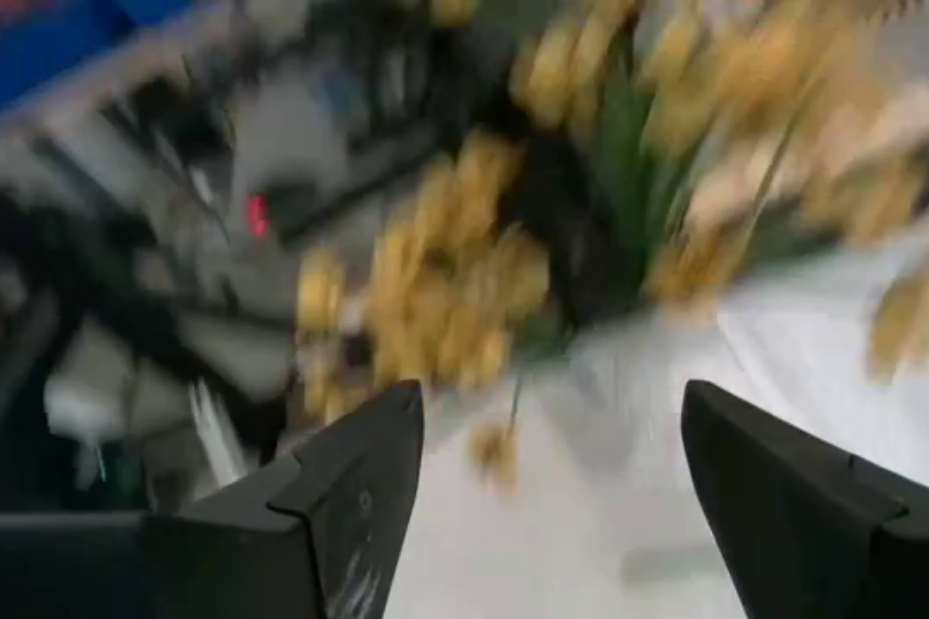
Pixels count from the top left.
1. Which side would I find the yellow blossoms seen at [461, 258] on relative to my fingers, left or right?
Left
